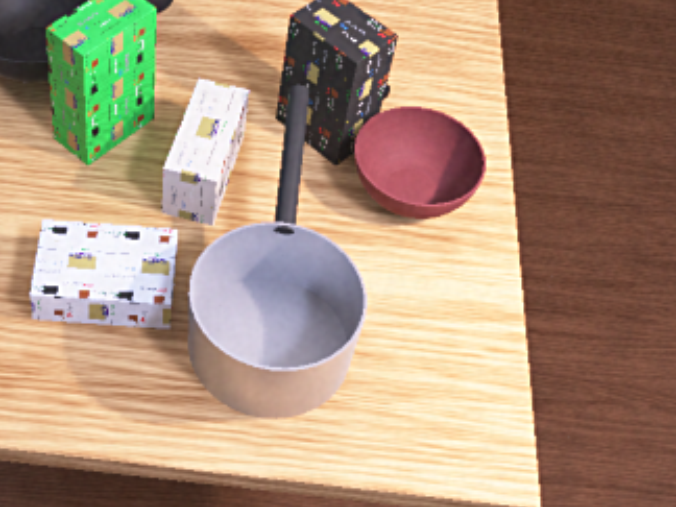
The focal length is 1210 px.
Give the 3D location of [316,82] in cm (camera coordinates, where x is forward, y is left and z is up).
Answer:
(131.7, 2.4, 18.7)

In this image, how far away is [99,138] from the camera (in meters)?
1.32

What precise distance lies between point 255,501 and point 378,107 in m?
0.75

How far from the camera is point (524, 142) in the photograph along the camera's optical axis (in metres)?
2.38

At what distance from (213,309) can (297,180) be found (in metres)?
0.16

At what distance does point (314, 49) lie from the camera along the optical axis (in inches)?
50.62

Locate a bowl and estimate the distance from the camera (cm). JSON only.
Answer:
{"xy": [418, 161], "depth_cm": 139.5}

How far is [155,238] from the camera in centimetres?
123.0

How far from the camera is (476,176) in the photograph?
134.4 centimetres

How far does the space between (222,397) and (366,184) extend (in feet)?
0.95

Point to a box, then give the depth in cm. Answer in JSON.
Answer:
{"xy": [205, 151], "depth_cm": 126.8}

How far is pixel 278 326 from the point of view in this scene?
4.067 feet

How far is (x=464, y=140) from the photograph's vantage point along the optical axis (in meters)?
1.37

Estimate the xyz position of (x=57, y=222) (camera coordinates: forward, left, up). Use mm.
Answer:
(1225, 289, 32)

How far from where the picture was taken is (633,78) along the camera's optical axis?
2526 millimetres
